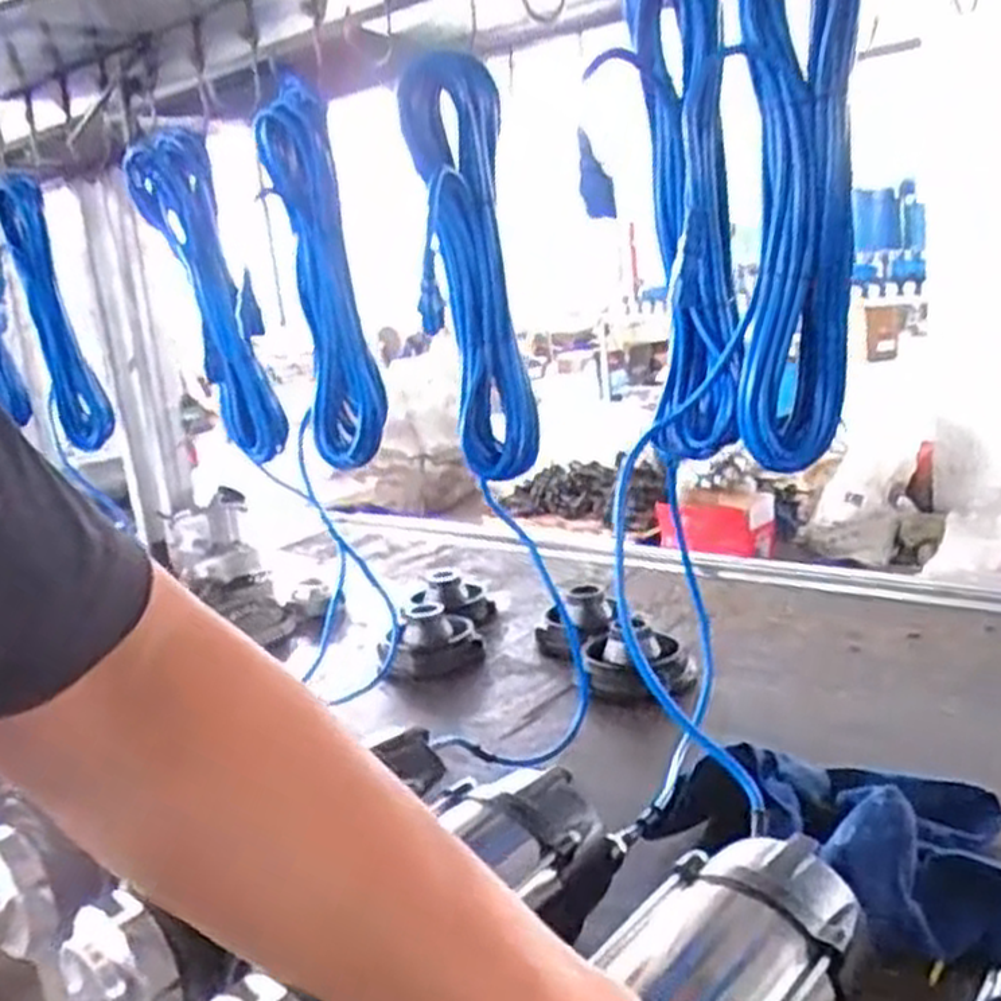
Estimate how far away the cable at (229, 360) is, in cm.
117.5
